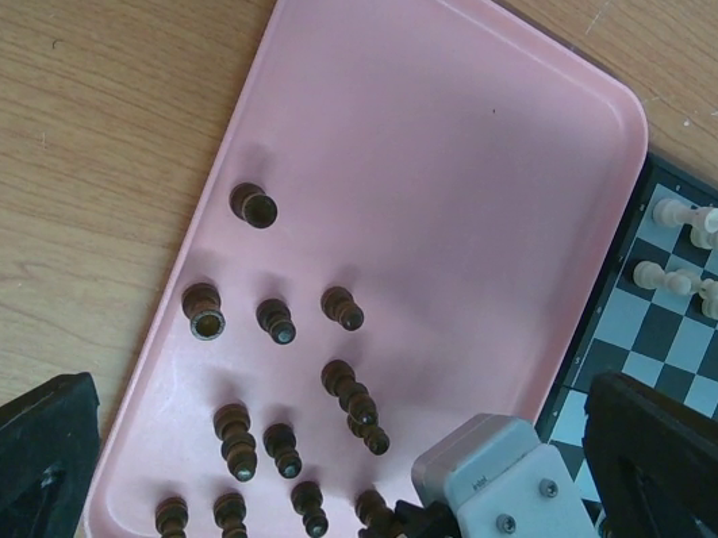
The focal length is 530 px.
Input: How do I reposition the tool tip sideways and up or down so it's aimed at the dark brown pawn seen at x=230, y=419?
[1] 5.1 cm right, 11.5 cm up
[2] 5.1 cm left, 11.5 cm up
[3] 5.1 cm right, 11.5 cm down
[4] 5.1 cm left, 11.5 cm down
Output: 4
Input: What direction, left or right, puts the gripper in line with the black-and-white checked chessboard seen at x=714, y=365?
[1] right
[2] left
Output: 1
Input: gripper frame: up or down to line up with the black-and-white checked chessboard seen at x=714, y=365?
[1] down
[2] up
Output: 1
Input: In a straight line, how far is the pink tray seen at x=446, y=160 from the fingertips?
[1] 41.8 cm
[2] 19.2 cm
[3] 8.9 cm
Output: 2
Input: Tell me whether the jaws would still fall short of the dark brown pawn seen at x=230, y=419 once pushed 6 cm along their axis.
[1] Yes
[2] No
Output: 1
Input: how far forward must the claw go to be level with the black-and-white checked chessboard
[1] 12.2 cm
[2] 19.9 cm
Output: 2
